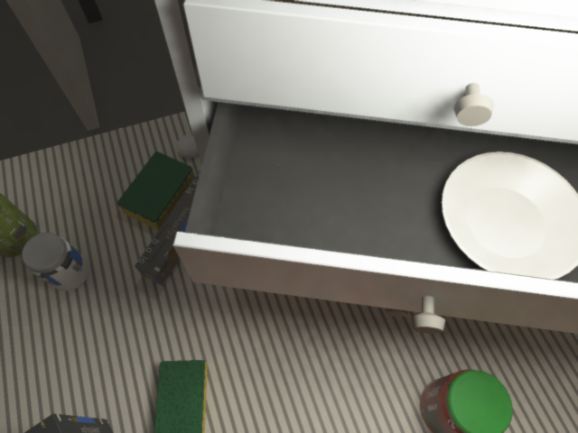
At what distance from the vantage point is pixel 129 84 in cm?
176.7

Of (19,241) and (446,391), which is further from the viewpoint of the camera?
(19,241)

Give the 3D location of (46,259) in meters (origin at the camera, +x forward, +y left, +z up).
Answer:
(0.617, 0.329, -0.058)

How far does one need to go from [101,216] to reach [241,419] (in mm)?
391

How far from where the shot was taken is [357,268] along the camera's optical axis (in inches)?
13.91

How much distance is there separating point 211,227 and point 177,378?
0.278 m

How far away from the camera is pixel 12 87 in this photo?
1.750 meters

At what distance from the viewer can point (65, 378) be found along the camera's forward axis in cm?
64.1

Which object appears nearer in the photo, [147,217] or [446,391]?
[446,391]

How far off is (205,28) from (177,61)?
0.198 feet

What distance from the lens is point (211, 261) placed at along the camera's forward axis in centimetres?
38.1

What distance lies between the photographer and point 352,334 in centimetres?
67.5

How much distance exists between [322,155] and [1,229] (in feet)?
1.565

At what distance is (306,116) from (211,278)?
8.89 inches

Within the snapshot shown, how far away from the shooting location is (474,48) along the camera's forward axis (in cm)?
31.3

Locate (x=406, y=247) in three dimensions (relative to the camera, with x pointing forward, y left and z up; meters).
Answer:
(0.464, -0.120, -0.032)

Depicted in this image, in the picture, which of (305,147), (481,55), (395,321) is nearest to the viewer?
(481,55)

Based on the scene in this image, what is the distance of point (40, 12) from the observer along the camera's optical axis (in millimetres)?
1300

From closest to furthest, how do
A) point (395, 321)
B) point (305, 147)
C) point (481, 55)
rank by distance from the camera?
point (481, 55) → point (305, 147) → point (395, 321)

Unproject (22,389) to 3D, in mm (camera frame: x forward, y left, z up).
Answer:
(633, 371, -241)

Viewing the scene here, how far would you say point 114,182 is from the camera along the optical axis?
0.780 metres

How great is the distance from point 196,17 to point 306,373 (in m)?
0.500
